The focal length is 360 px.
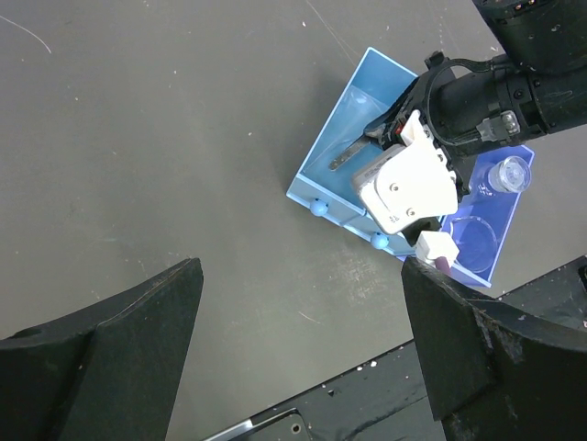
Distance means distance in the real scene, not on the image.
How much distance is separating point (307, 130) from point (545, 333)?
0.37 metres

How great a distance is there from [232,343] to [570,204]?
487 millimetres

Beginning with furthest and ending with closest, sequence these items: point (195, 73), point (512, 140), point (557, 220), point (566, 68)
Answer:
point (557, 220), point (195, 73), point (512, 140), point (566, 68)

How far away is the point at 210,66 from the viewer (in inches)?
15.97

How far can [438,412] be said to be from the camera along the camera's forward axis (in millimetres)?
109

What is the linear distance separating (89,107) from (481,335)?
0.41 meters

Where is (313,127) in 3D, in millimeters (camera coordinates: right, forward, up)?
(18, 423, 111)

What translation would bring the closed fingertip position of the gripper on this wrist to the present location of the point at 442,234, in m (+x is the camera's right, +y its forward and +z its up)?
(0.086, 0.065, 0.011)

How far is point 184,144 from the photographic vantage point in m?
0.39

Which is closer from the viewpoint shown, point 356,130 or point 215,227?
point 215,227

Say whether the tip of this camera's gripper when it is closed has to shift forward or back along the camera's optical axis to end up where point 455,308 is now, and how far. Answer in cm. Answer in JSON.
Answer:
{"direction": "back", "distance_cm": 5.3}

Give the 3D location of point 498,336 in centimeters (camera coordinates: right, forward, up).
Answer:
(4.2, 7.5, -2.4)

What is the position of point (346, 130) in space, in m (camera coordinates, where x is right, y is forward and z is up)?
(0.057, 0.425, 0.107)

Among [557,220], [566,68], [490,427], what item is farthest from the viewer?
[557,220]

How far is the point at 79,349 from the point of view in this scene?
0.07 meters

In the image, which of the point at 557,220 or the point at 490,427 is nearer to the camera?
the point at 490,427

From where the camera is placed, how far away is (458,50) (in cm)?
48.5

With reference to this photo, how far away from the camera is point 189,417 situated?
35.4 cm

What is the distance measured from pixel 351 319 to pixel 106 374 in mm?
348

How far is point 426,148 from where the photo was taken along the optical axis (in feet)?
0.73

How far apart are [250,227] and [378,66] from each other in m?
0.22

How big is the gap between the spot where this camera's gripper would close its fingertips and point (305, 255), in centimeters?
25.3

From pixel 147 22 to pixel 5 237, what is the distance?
269 mm

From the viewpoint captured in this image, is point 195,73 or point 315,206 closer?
point 315,206

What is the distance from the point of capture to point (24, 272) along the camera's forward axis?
33.9 centimetres

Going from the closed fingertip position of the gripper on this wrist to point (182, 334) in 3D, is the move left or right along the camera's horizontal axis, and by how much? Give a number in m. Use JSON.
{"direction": "left", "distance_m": 0.042}

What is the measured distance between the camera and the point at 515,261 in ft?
1.51
